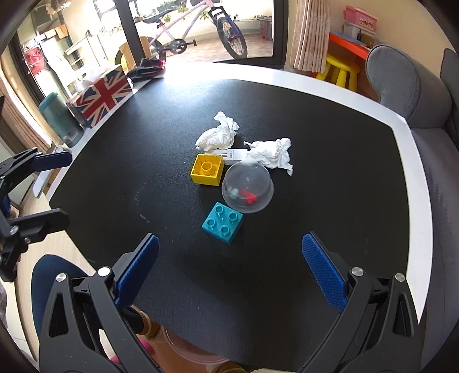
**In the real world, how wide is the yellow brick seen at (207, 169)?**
3.6 centimeters

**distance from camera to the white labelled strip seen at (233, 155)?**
22.5 centimeters

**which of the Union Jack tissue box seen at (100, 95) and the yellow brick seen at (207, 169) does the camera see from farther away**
The Union Jack tissue box

